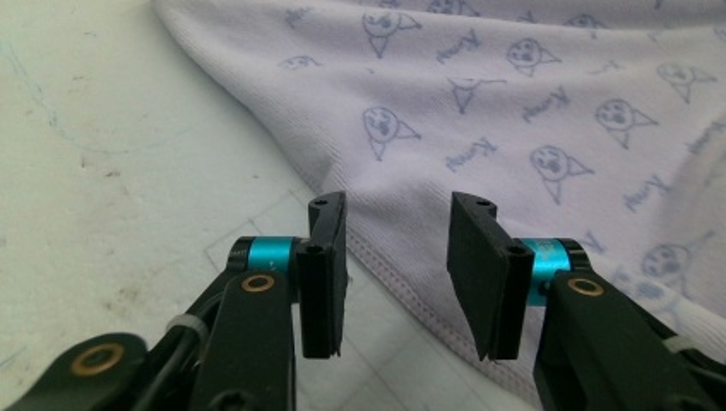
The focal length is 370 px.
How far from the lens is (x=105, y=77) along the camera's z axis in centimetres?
17.8

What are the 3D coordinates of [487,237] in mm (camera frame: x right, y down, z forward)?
(27, 7, 80)

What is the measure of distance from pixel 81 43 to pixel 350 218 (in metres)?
0.176

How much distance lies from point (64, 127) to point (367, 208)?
139mm

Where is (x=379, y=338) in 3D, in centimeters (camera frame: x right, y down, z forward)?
(0.5, 4.4, 12.2)

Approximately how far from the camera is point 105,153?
0.154m

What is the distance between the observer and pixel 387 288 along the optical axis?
0.420 feet

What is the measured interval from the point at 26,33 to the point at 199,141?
123mm

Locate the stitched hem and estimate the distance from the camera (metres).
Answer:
[399, 286], 0.126 metres

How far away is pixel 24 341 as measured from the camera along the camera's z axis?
0.374 ft

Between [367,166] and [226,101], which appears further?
[226,101]

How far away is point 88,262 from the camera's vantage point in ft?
0.422

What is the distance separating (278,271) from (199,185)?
92 millimetres

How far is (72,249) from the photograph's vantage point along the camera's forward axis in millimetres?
131

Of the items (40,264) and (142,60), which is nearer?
(40,264)

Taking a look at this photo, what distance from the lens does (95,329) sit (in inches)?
4.62

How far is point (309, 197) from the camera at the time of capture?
14.7 centimetres

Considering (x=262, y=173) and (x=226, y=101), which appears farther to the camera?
(x=226, y=101)
